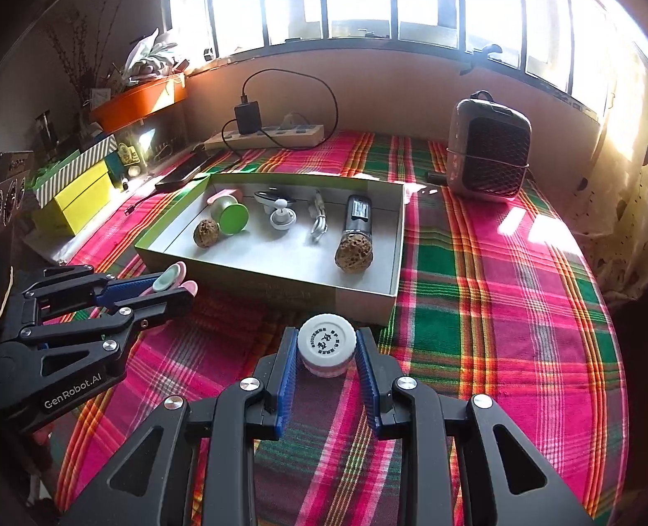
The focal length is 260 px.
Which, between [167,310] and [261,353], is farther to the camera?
[261,353]

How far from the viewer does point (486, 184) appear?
0.26 metres

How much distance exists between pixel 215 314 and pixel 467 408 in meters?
0.18

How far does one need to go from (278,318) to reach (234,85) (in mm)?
585

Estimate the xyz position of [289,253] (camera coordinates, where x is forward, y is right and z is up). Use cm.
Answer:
(23.0, -3.2, 0.9)

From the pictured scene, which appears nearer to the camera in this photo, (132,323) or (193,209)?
(132,323)

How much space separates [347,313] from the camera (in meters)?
0.17

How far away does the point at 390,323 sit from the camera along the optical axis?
0.572 ft

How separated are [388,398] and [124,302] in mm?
135

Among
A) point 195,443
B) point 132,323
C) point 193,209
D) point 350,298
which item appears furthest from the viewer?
point 193,209

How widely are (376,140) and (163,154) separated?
1.673 ft

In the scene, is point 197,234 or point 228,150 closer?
point 197,234

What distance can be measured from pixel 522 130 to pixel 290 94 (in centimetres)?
46.8

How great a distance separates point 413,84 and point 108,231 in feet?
2.03

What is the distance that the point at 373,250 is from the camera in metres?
0.23

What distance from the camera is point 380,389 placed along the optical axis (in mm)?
73

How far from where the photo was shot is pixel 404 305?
7.27 inches

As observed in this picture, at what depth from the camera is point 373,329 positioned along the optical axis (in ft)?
0.56

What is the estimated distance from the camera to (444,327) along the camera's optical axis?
0.17 meters

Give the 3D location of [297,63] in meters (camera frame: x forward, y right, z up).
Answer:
(0.422, -0.057, 0.431)

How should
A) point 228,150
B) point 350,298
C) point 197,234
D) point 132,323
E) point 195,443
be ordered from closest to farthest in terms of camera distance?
point 195,443 < point 132,323 < point 350,298 < point 197,234 < point 228,150

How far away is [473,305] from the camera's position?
17.8 centimetres

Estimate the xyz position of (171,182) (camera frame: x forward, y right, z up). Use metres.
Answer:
(0.359, -0.257, 0.139)
